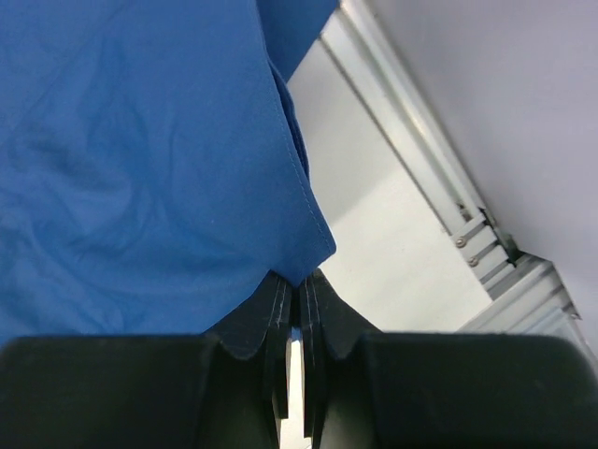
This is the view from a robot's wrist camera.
Query: Estimate depth: point <435, 261>.
1) 38.8 cm
2) 11.8 cm
3) 6.5 cm
4) 21.4 cm
Result: 1) 38.8 cm
Query: Are the camera and point <399, 20> separated by more than 70 cm?
1) Yes
2) No
Result: 2) No
Query: Between point <484, 104> and point <435, 261>, what's the distance?
1) 16.4 cm
2) 3.1 cm
3) 9.4 cm
4) 5.4 cm
Result: 1) 16.4 cm
Query: Is point <435, 241> or point <590, 359> the nearer one?
1) point <435, 241>
2) point <590, 359>
Result: 1) point <435, 241>
Query: What is the distance between the camera and point <484, 104>?
1) 17.0 cm
2) 30.0 cm
3) 53.1 cm
4) 9.6 cm
Result: 2) 30.0 cm
Query: Can you see whether point <292, 403> or point <558, 137> is farther from the camera?
1) point <292, 403>
2) point <558, 137>
Result: 1) point <292, 403>
